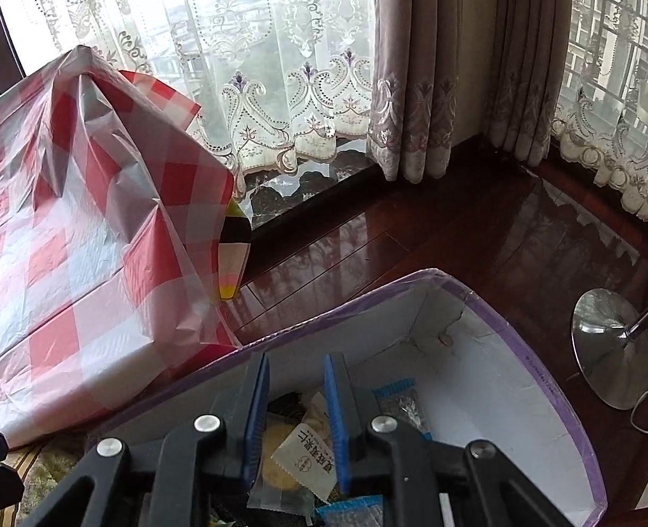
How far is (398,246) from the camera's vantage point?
108.9 centimetres

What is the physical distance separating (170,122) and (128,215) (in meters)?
0.175

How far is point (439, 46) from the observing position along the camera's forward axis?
0.737 metres

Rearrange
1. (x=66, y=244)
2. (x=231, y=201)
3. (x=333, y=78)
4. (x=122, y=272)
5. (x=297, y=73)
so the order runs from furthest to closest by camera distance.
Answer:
(x=333, y=78) > (x=297, y=73) > (x=231, y=201) > (x=66, y=244) > (x=122, y=272)

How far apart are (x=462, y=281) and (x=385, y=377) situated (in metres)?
0.809

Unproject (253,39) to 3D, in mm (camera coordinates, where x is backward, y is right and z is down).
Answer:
(-710, -173, -602)

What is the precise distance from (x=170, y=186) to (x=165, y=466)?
1.232 feet

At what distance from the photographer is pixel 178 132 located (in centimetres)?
35.1

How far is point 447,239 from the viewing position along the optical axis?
3.643 feet

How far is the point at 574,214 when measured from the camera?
4.017 feet

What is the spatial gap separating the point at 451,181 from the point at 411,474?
4.615ft

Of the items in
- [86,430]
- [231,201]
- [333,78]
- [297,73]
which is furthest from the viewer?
[333,78]

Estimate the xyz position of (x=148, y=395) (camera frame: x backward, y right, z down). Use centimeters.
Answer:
(-18.7, -11.9, 9.0)

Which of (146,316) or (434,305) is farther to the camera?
(434,305)

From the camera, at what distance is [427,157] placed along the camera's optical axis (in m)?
1.041

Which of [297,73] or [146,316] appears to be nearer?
[146,316]

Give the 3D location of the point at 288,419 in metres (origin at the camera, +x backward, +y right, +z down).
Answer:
(-0.262, -0.029, 0.136)

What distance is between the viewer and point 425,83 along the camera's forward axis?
808mm

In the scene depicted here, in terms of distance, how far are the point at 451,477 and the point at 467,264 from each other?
1088 mm

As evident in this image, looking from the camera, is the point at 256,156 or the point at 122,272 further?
the point at 256,156

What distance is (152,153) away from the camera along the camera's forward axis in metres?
0.327

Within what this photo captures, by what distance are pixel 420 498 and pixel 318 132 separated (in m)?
1.068

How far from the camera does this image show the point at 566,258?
1.063 metres
